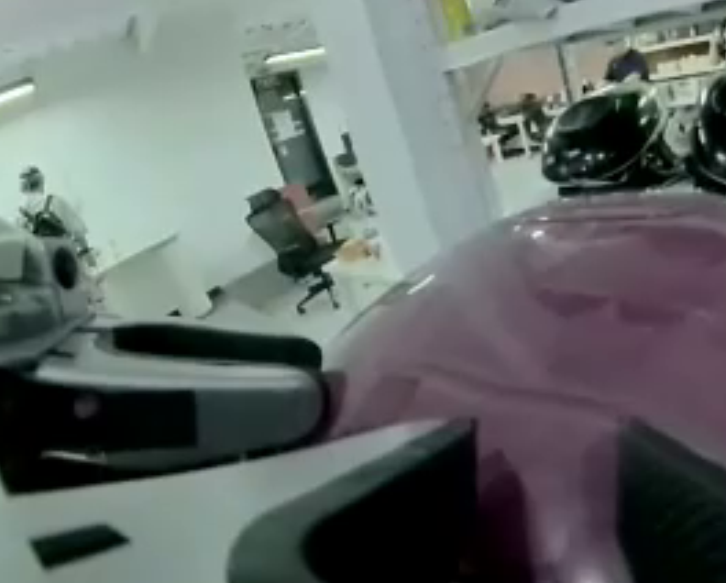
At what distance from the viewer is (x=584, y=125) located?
78.0 cm

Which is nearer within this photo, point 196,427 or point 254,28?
point 196,427

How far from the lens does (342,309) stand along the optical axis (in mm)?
3606

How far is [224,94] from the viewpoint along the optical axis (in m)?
4.024

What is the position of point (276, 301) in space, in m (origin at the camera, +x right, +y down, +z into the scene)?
(-0.784, 0.092, 4.062)

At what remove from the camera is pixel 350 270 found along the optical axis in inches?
75.61

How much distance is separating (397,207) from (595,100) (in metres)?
0.560

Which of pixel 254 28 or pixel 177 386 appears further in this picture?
pixel 254 28

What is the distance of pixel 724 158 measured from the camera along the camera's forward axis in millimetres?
488

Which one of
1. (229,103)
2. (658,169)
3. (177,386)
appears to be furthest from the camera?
(229,103)

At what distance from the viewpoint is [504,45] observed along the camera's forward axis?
0.656 metres

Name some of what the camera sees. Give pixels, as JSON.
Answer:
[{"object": "purple lid", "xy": [603, 314]}]

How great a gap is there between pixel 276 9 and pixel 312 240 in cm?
247.8

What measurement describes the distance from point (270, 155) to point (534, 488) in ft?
15.120

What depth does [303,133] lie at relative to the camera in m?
5.999

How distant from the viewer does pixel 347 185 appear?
648.5 cm

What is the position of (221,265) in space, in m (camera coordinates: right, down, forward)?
(-1.389, -0.228, 4.358)

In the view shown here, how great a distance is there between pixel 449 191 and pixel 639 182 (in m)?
0.441
